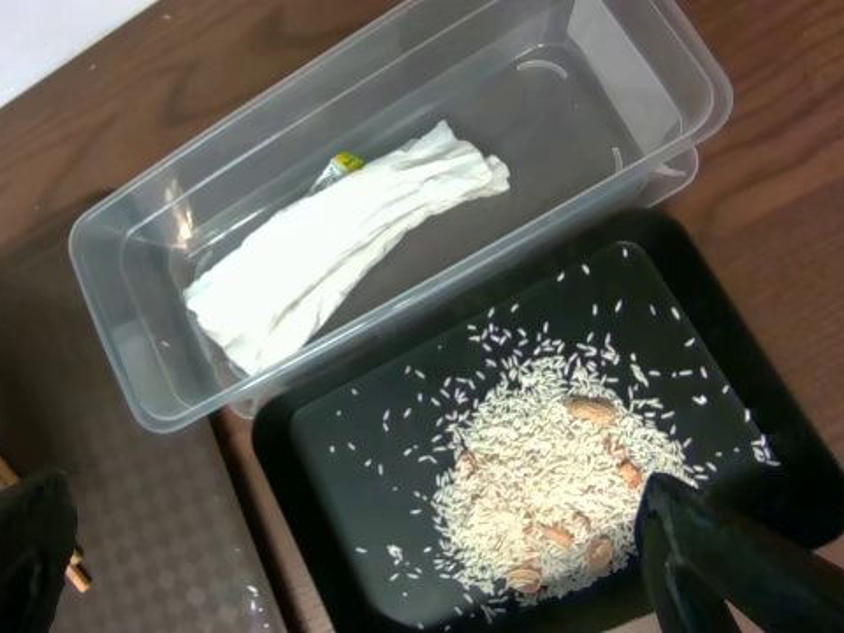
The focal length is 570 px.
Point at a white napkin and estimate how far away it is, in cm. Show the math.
Position in the image: (266, 298)
Edge pixels: (212, 338), (468, 142)
Span in the image = sqrt((468 - 212)^2 + (338 - 142)^2) = 322 px
Real span: about 19.5 cm
Distance = focal length * real span / span in the image = 570 * 19.5 / 322 = 34.5 cm
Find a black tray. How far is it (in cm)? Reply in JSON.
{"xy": [343, 502], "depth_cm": 36.5}
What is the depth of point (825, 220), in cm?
31.3
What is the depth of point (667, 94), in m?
0.272
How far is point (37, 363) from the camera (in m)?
0.434
